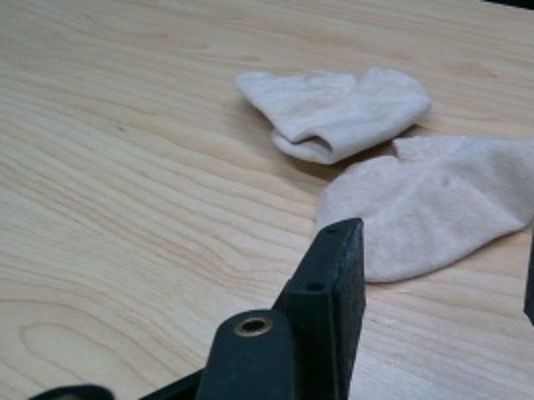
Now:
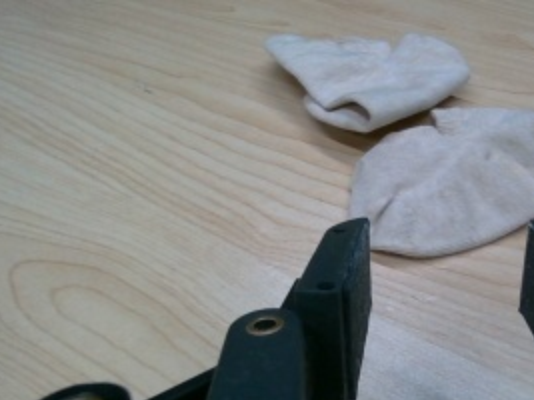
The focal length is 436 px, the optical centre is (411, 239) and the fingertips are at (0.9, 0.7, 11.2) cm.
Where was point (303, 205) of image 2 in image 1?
[269, 235]
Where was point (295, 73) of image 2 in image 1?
[262, 108]
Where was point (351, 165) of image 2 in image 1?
[316, 195]
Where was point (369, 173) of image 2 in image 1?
[332, 203]
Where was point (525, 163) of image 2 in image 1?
[481, 187]
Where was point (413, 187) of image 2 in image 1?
[373, 215]
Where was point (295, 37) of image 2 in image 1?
[264, 72]
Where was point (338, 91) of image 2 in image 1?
[303, 125]
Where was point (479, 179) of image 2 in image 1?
[437, 204]
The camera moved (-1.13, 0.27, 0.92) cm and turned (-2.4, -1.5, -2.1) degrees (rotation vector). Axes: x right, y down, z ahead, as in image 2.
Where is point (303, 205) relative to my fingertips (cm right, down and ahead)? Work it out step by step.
Match in image 1: (269, 235)
Lens distortion: small
Without the rotation = (269, 235) rotated by (2.4, 1.5, 2.1) degrees = (282, 212)
Shift in x = 282 − 303 = -21 px
Pixels from centre = 282 − 411 = -129 px
Depth = (focal length × move right − pixels from centre × move ahead) ÷ shift = (436 × (-1.13) − (-129) × 0.92) ÷ (-21) = (-492.68 − (-118.68)) ÷ (-21) = -374 ÷ (-21) = 17.8 cm
Right of the camera = (x − centre x) × depth ÷ focal length = (303 − 411) × 17.8 ÷ 436 = -4.4 cm
Down from the camera = (y − centre y) × depth ÷ focal length = (205 − 239) × 17.8 ÷ 436 = -1.4 cm
Offset = (right, down, depth) − fingertips = (-4.4, -1.4, 17.8) − (0.9, 0.7, 11.2) = (-5.3, -2.1, 6.6) cm
Between the fingers? no
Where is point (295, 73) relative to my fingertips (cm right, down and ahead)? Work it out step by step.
Match in image 1: (262, 108)
Lens distortion: small
Without the rotation = (262, 108) rotated by (2.4, 1.5, 2.1) degrees = (278, 84)
Shift in x = 278 − 295 = -17 px
Pixels from centre = 278 − 411 = -133 px
Depth = (focal length × move right − pixels from centre × move ahead) ÷ shift = (436 × (-1.13) − (-133) × 0.92) ÷ (-17) = (-492.68 − (-122.36)) ÷ (-17) = -370.32 ÷ (-17) = 21.8 cm
Right of the camera = (x − centre x) × depth ÷ focal length = (295 − 411) × 21.8 ÷ 436 = -5.8 cm
Down from the camera = (y − centre y) × depth ÷ focal length = (73 − 239) × 21.8 ÷ 436 = -8.3 cm
Offset = (right, down, depth) − fingertips = (-5.8, -8.3, 21.8) − (0.9, 0.7, 11.2) = (-6.7, -9.0, 10.6) cm
Between the fingers? no
